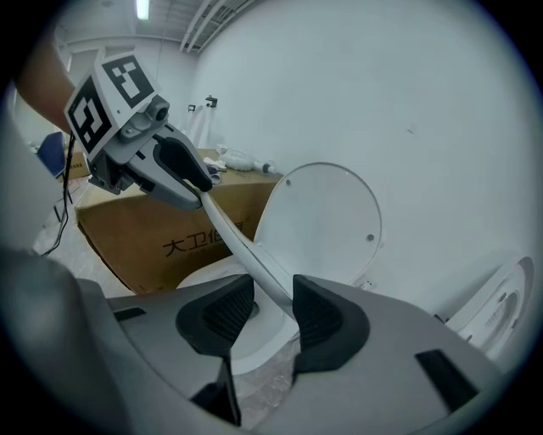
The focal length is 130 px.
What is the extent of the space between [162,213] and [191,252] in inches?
8.50

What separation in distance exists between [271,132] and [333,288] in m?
0.805

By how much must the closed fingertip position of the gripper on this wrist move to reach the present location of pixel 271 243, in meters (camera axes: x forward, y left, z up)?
(0.370, -0.001, -0.059)

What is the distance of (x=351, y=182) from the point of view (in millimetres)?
278

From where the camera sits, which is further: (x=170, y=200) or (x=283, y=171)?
(x=283, y=171)

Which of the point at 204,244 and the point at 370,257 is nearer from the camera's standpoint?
the point at 370,257

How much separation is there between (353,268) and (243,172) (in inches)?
22.89

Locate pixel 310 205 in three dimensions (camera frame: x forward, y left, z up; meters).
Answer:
(0.359, -0.105, 0.024)

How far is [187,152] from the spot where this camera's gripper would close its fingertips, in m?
0.190

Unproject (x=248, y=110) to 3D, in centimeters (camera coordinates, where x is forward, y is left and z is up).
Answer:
(78.4, 18.6, 76.3)

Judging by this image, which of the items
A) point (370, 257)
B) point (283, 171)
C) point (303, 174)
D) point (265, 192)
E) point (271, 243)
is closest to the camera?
point (370, 257)

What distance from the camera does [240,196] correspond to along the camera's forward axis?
495 millimetres

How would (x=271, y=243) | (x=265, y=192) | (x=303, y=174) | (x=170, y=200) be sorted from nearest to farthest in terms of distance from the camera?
(x=170, y=200) < (x=303, y=174) < (x=271, y=243) < (x=265, y=192)

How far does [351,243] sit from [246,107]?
1087 millimetres

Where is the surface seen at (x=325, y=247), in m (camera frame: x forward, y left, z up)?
(0.338, -0.145, -0.095)

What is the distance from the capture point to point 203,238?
47.4cm

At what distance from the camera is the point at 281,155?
663mm

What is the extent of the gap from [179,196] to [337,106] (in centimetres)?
64.1

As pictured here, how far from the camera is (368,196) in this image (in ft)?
0.835

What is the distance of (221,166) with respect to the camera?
0.549m

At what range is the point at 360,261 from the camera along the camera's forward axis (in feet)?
0.900

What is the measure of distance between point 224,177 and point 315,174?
33.1cm

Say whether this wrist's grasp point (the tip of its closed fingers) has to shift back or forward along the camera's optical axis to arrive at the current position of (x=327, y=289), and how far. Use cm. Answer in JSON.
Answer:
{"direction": "back", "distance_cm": 3.1}

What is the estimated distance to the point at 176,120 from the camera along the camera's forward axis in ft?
5.459

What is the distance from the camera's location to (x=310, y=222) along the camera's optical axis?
0.362 meters

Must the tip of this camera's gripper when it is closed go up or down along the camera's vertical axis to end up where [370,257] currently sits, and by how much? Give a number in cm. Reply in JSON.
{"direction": "down", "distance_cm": 5.1}
